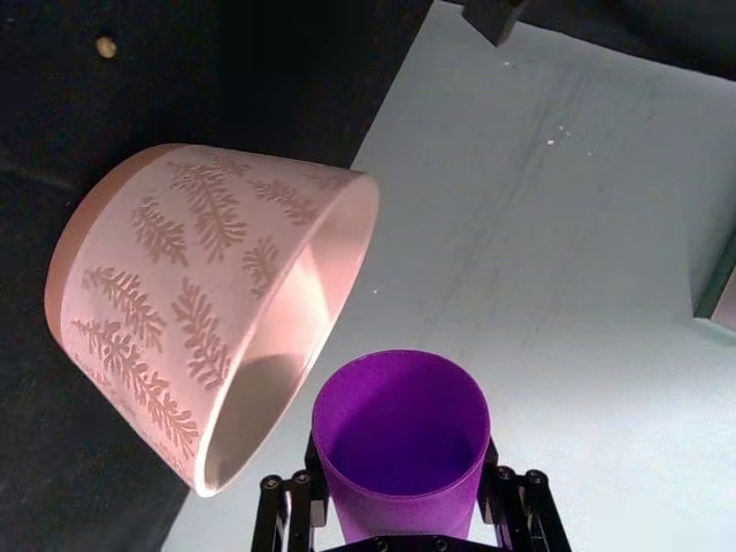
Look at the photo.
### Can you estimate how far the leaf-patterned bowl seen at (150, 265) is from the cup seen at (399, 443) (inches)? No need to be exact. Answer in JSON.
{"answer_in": 4}

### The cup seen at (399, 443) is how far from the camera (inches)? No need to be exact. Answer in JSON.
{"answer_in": 6}

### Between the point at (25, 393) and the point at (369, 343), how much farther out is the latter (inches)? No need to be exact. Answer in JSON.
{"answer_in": 21}

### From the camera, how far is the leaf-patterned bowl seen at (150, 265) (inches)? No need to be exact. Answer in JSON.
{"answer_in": 5}

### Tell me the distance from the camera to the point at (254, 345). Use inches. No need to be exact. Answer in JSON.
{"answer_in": 9}

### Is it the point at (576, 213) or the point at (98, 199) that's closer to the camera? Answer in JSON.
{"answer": "point at (98, 199)"}

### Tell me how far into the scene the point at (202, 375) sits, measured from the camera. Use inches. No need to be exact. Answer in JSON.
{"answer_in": 5}

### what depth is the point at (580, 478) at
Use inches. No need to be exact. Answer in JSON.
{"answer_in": 26}

